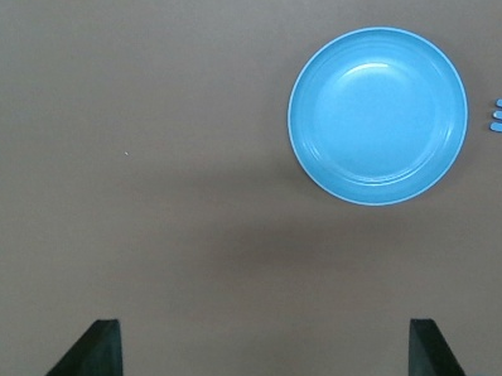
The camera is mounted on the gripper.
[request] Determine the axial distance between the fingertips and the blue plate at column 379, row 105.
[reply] Along where the gripper points, the separation between its tips and the blue plate at column 379, row 105 is 396 mm.
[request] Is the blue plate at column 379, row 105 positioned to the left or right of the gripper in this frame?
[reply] Compared with the jaws, the blue plate at column 379, row 105 is off to the right.
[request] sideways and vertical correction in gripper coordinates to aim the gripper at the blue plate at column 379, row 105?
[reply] To center the blue plate at column 379, row 105 on the tool axis, the gripper moves 101 mm to the right and 73 mm up.
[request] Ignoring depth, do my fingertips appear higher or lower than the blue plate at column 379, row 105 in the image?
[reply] In the image, the fingertips appear lower than the blue plate at column 379, row 105.
